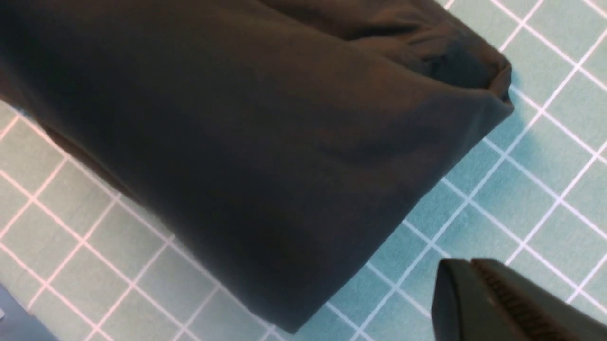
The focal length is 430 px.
### Judge whether the spot at pixel [221, 218] lies more than 15 centimetres away from the camera.
[A] Yes
[B] No
[A]

### Let me know the depth of the spot at pixel [259, 154].
[A] 28 centimetres
[B] 69 centimetres
[C] 44 centimetres
[D] 107 centimetres
[A]

### What's the distance from my viewpoint to the spot at pixel [234, 81]?
[A] 18 centimetres
[B] 44 centimetres
[C] 28 centimetres
[C]

